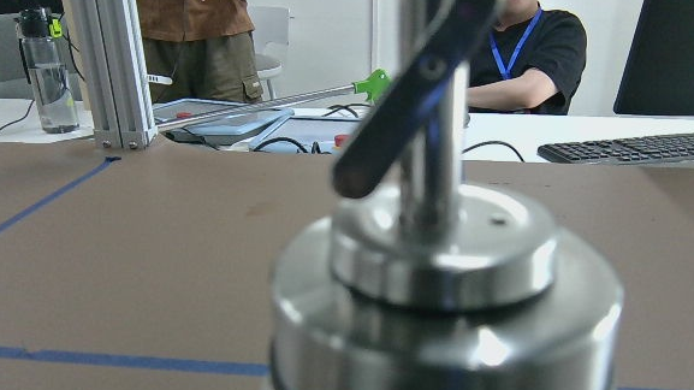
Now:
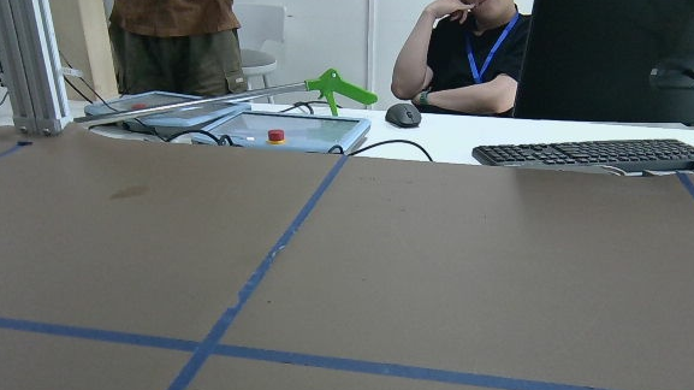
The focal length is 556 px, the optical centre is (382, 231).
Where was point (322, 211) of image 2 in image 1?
hidden
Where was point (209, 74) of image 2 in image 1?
[226, 78]
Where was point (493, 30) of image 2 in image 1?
[517, 25]
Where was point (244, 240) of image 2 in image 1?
hidden
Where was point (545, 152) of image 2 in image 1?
[614, 148]
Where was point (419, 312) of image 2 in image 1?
[669, 330]
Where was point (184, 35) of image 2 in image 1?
[200, 39]
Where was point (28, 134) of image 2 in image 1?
[111, 148]
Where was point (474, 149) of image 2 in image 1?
[540, 148]
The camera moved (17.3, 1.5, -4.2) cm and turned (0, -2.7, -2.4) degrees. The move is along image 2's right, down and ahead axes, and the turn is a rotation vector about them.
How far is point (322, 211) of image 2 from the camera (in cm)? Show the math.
Same point in image 1: hidden, so can't triangulate
Depth by eye ~ 54.3 cm
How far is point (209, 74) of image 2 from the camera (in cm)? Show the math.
Same point in image 1: (226, 78)
Lens distortion: small
Corrected for the turn = (226, 78) rotated by (0, 2.7, 2.4) degrees = (260, 74)
Shift in x = 260 - 209 = 51 px
Pixels from centre = 260 - 382 = -122 px
Depth = (focal length * move right - pixels from centre * move ahead) / shift = (556 * 17.3 - (-122) * (-4.2)) / 51 = (9618.8 - 512.4) / 51 = 9106.4 / 51 = 178.6 cm
